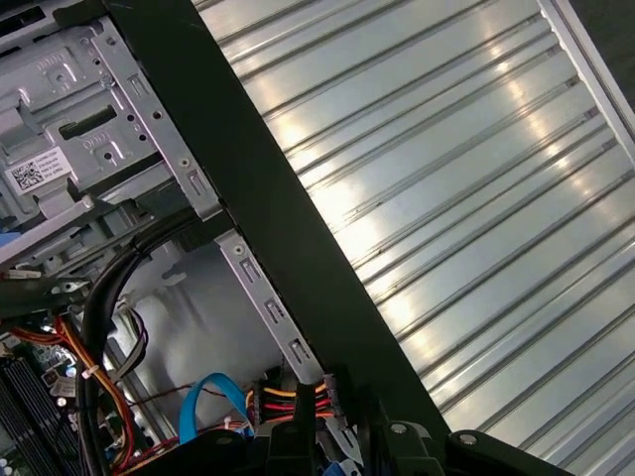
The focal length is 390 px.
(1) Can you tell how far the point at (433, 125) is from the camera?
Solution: About 39.3 centimetres
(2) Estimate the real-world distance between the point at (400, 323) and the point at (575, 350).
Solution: About 19.3 centimetres
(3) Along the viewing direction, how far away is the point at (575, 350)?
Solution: About 40.0 centimetres
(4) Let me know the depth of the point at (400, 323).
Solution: About 37.2 centimetres
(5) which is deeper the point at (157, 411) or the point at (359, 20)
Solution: The point at (359, 20)
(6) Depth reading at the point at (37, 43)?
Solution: About 18.2 centimetres
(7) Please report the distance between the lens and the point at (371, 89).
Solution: About 38.7 centimetres
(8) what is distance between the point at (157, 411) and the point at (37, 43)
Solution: About 27.7 centimetres
